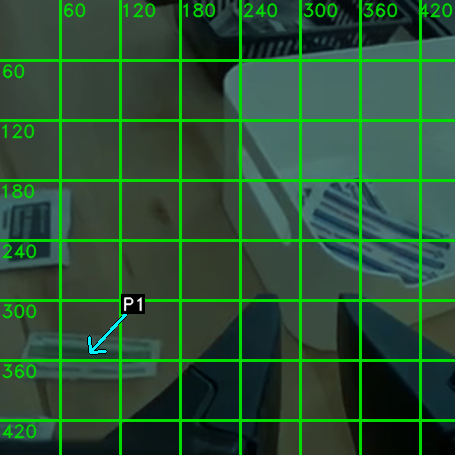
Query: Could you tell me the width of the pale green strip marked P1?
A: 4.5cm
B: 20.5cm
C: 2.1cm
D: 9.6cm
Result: C: 2.1cm
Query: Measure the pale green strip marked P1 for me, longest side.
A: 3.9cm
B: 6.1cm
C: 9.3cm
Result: B: 6.1cm
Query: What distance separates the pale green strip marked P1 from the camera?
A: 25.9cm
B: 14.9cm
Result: A: 25.9cm
